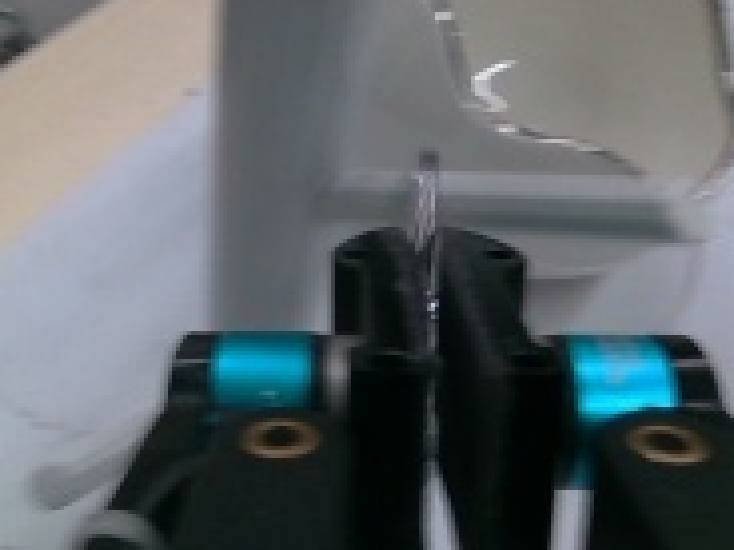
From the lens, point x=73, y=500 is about 228 mm away.
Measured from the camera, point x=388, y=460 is 82 mm away.
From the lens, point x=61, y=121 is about 333 mm away.
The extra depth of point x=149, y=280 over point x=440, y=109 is 60 mm.
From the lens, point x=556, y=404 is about 82 mm away.
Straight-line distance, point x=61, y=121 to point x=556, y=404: 294 mm.
